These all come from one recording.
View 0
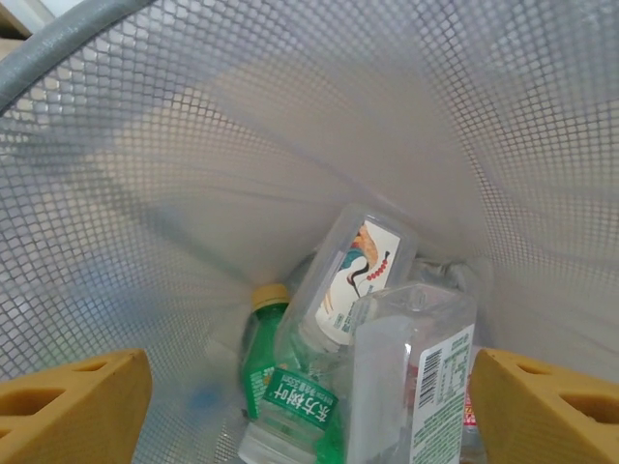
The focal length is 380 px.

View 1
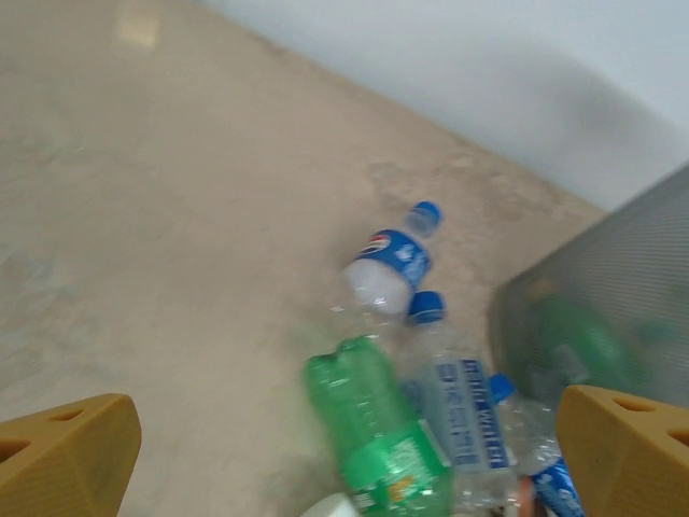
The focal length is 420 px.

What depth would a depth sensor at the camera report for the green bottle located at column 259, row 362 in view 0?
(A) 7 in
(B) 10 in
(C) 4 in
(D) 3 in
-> (B)
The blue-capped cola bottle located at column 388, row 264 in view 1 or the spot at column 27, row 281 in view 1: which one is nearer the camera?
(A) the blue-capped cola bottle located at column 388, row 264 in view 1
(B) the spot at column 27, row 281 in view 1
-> (B)
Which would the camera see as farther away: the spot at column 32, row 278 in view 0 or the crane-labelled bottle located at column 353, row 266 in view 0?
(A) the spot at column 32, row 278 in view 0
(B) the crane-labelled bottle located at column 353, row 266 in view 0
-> (B)
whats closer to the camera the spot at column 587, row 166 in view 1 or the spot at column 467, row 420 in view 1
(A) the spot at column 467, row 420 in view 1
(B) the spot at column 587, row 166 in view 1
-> (A)
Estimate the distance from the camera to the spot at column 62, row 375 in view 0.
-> 3 in
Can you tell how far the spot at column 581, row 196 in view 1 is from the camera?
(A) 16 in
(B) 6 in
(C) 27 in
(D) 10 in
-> (C)
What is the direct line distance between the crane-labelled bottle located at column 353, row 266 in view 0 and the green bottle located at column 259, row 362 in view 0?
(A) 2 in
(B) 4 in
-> (B)
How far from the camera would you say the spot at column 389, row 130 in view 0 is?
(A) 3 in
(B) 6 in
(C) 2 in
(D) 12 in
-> (B)
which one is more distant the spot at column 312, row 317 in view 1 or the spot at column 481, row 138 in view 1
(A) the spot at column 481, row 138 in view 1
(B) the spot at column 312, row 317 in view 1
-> (A)
